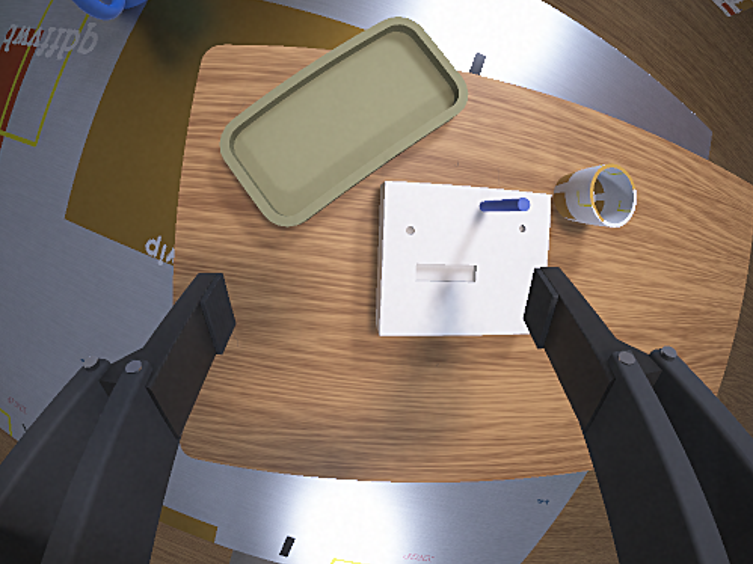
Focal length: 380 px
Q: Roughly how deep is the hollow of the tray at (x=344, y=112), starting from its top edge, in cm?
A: 1.0
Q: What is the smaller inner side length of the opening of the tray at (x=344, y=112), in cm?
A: 6.1
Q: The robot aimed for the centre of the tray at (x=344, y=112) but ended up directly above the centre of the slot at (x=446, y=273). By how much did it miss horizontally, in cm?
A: 10.5
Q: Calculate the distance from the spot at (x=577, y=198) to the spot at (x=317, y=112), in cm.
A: 15.9
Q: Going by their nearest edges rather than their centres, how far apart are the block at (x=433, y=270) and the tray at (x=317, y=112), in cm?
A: 0.8
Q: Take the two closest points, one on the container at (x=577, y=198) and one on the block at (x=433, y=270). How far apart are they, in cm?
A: 1.4
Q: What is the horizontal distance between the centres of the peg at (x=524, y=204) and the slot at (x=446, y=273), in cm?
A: 4.3
